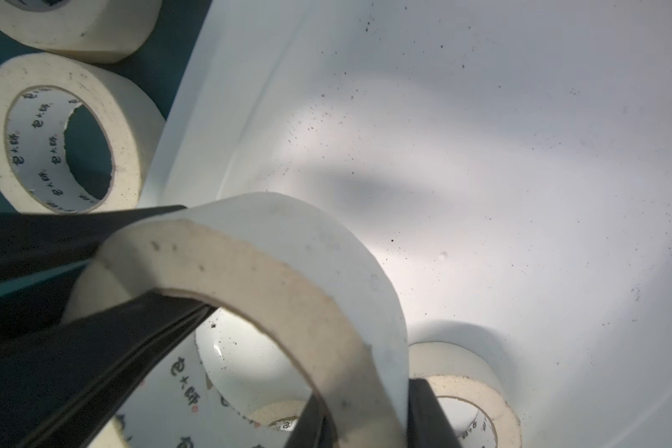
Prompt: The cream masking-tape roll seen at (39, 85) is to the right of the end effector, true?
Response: No

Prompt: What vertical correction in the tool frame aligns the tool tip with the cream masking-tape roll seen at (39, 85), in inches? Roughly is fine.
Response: Up 4 inches

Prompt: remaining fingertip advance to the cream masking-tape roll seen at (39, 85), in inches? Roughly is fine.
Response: 6 inches

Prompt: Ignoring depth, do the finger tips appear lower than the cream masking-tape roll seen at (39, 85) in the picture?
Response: Yes

